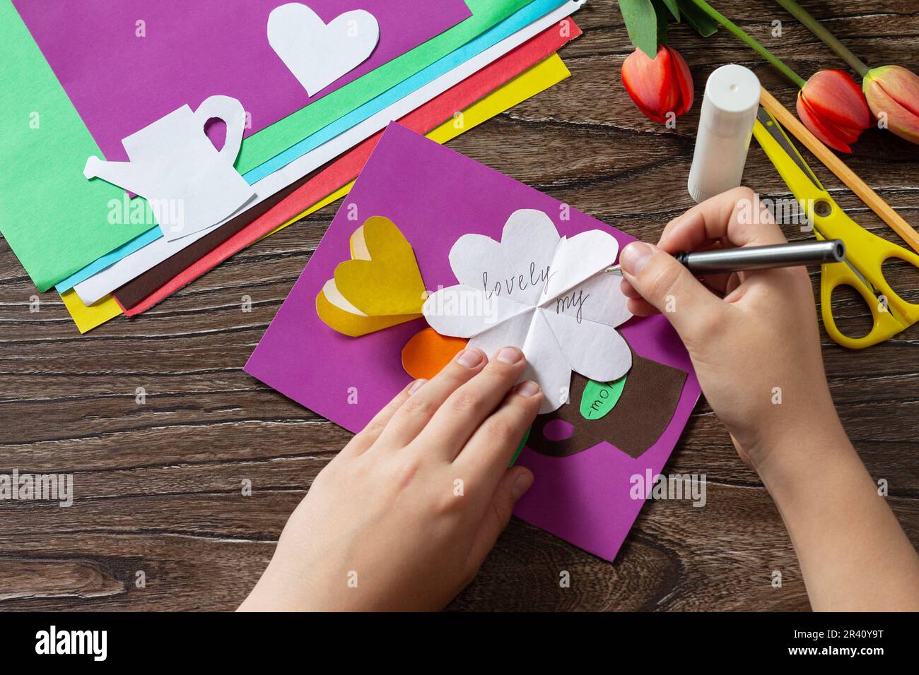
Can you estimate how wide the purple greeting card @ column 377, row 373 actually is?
Somewhere near 162 millimetres.
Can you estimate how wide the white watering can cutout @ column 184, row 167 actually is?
Somewhere near 84 millimetres.
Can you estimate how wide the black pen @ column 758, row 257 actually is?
Somewhere near 10 millimetres.
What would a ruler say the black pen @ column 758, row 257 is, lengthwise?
I'd guess 111 millimetres.
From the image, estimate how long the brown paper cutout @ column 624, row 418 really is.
It's about 86 millimetres long.
